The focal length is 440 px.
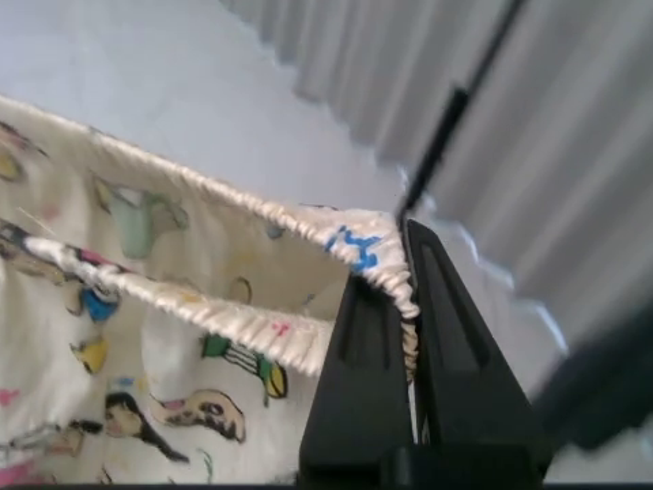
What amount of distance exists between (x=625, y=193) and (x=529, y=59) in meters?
0.455

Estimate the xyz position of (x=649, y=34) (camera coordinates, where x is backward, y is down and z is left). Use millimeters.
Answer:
(-949, -487, -748)

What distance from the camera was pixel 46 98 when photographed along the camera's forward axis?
1.624 m

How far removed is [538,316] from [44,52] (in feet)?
6.999

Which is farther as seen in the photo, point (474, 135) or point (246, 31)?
point (246, 31)

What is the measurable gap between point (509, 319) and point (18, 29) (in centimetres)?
225.3

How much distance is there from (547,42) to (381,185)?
756 millimetres

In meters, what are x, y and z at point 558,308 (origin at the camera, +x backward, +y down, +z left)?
(-1.375, 0.207, -0.758)

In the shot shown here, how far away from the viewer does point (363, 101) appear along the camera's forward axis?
1753mm

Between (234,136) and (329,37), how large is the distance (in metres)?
0.591

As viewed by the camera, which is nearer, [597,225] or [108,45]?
[597,225]

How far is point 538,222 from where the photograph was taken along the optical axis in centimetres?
133.1

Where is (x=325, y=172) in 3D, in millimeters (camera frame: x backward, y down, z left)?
(-1699, -280, -1)

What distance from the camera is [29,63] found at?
1753 mm

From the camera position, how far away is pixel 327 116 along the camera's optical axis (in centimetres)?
195.3

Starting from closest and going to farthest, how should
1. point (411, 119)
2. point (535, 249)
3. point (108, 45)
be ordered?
point (535, 249)
point (411, 119)
point (108, 45)

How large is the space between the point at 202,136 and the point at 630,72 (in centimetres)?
137.6

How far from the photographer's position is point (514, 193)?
4.477 ft

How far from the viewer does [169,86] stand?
6.053 ft

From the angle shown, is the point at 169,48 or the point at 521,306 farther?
the point at 169,48

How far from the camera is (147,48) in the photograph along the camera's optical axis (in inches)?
78.47

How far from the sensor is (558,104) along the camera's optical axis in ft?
3.850

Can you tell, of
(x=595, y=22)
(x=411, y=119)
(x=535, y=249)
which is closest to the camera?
(x=595, y=22)
